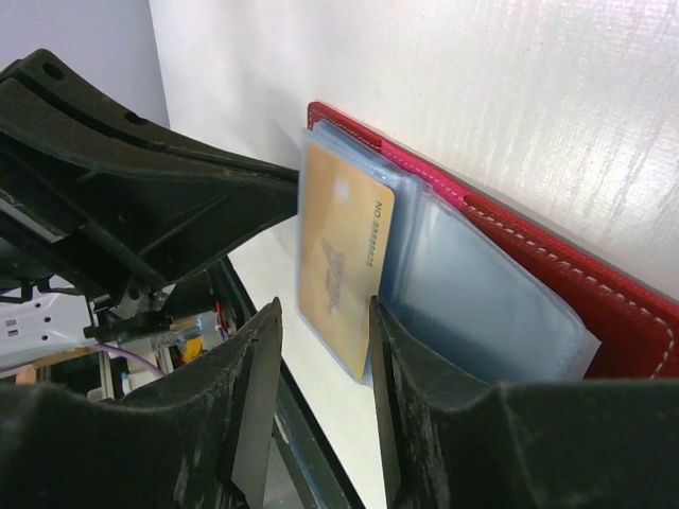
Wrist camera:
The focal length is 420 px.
The distance between the lens and the red cover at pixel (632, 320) is 80 mm.
I need to move sideways to line up with the gold card, and the move is 8 mm to the right.
For alignment with the red cover, the direction of travel is right.
Along the camera's viewing axis, the gold card is 150 mm out.
